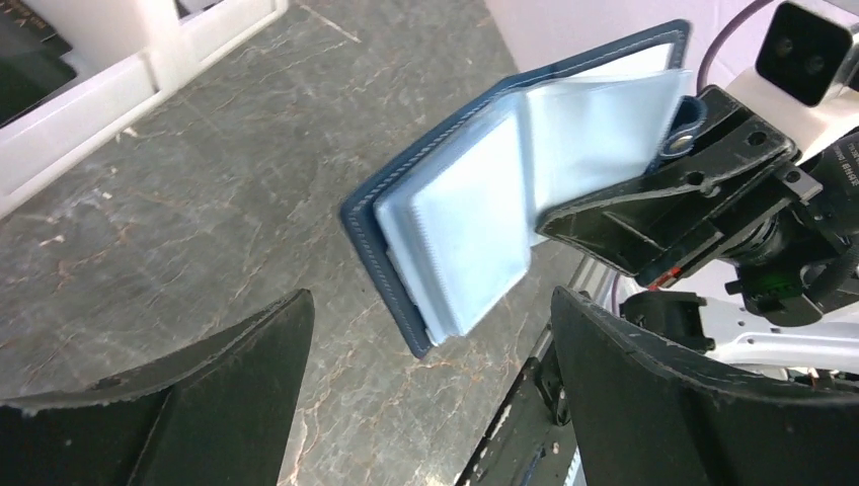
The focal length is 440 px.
Relative to the jaws, the side-to-side position of the card holder at (667, 35) is 8.8 centimeters to the right.
The distance from the camera to the card holder at (667, 35) comes out to 16.0 centimeters.
